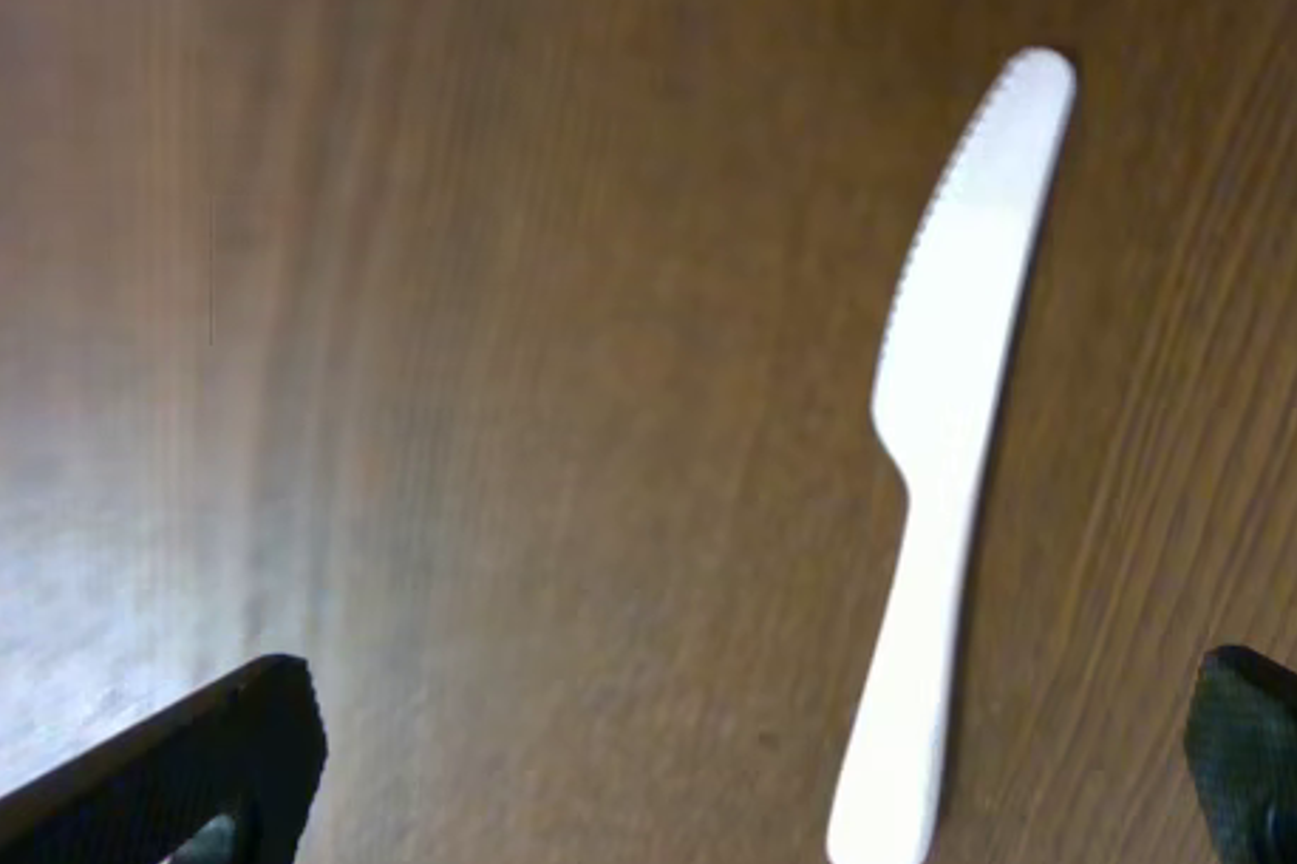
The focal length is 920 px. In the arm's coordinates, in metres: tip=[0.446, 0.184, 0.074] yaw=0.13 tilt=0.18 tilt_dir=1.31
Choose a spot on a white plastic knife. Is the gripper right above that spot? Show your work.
White plastic knife: at (950, 318)
Where the gripper would land: (726, 429)
Offset right in the image ≈ 0.041 m
Offset up in the image ≈ 0.022 m
Image right, in the arm's axes = (cos(yaw), sin(yaw)) = (cos(0.13), sin(0.13)) = (0.992, 0.130)
Image up, in the arm's axes = (-sin(yaw), cos(yaw)) = (-0.130, 0.992)
Move = offset right * image right + offset up * image up = 0.041 * (0.992, 0.130) + 0.022 * (-0.130, 0.992) = (0.038, 0.027) m
Goal = tip + move = (0.446, 0.184) + (0.038, 0.027) = (0.484, 0.211) m
Length of the move = sqrt(0.038^2 + 0.027^2) = 0.047 m
Lined up (within 0.02 m)? 0.047 >= 0.02, so no
